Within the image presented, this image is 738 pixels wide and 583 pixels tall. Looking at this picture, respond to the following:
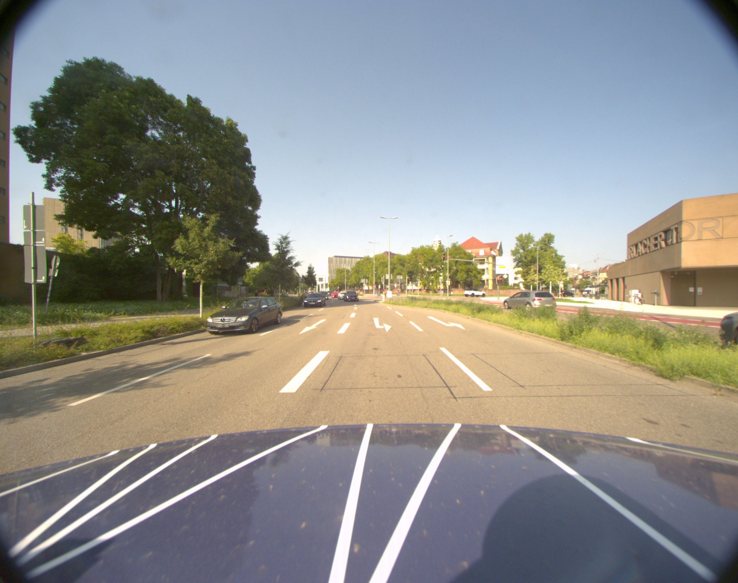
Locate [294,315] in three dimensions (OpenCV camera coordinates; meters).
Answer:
(-5.37, 1.52, 18.38)

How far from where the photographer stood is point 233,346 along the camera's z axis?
8.45 meters

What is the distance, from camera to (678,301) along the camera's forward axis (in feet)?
67.5

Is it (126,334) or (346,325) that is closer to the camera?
(126,334)

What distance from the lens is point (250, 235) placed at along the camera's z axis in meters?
24.3

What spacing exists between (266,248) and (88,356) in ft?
67.1

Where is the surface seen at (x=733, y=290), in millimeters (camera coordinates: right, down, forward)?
(26603, -306, 18969)

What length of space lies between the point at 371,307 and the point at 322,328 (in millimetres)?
12379

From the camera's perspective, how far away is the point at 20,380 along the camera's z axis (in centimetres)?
536

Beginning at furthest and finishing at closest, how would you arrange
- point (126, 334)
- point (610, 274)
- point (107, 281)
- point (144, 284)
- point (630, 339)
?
point (610, 274)
point (144, 284)
point (107, 281)
point (126, 334)
point (630, 339)

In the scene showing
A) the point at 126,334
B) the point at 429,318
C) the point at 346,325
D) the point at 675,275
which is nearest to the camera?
the point at 126,334

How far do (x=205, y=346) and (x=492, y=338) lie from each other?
9589 millimetres

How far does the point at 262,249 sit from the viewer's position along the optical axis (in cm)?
2587

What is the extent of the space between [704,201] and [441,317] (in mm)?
19840

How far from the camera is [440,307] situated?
1839 centimetres

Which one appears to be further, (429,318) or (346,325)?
(429,318)

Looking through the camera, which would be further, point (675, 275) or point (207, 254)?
point (675, 275)

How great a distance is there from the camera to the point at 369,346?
789cm

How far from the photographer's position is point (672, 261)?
19.1 m

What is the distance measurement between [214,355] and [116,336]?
12.4 feet

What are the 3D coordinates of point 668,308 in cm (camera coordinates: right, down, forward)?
(2213, 105, 1925)

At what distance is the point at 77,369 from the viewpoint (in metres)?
6.22

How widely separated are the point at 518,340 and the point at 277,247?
21.0 m
